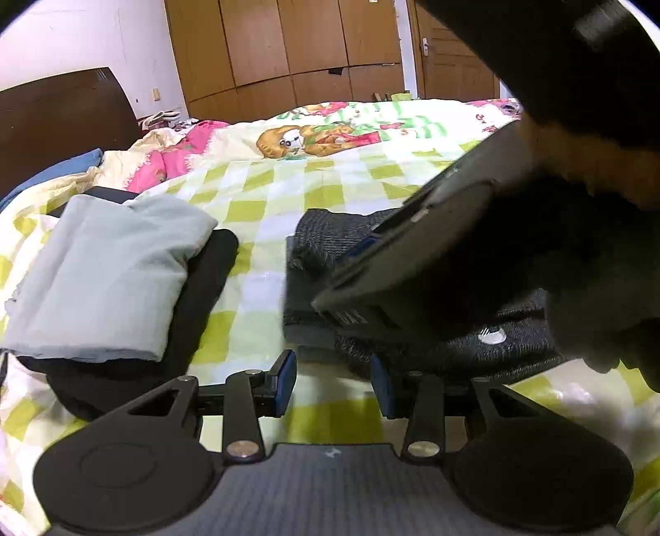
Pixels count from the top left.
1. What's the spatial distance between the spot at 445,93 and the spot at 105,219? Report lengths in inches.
113.6 in.
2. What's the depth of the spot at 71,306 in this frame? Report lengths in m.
0.175 m.
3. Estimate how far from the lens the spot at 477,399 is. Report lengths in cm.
7.8 cm.
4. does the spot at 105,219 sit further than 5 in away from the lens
Yes.
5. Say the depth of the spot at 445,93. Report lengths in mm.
2244 mm.
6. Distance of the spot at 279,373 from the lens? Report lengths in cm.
11.4 cm.
